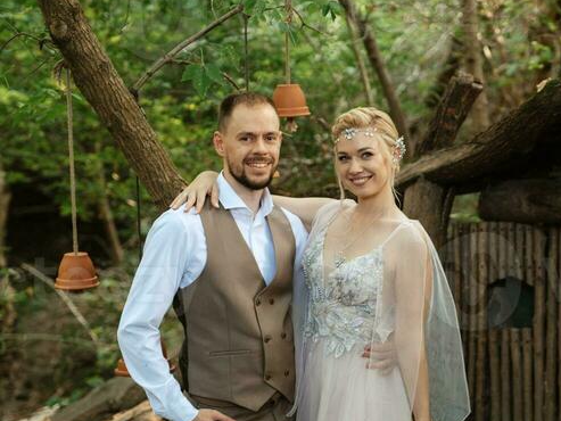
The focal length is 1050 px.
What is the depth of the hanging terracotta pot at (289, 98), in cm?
497.7
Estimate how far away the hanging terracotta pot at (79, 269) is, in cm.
484.4
